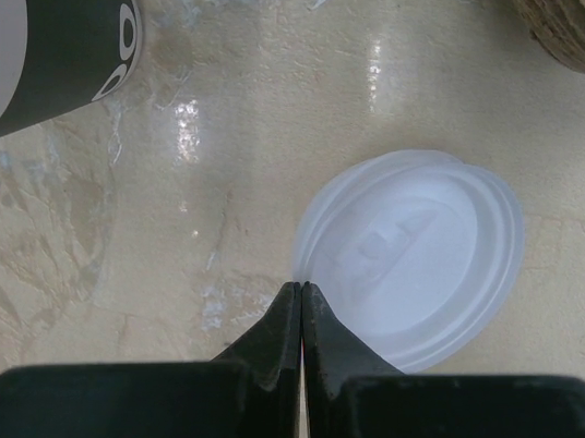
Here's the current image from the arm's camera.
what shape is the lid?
It's round, with a raised rim around the edge.

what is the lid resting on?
It's lying on a beige, stone-look surface.

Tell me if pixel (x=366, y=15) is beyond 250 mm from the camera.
no

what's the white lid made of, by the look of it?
translucent white plastic

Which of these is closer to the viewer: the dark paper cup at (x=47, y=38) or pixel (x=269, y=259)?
the dark paper cup at (x=47, y=38)

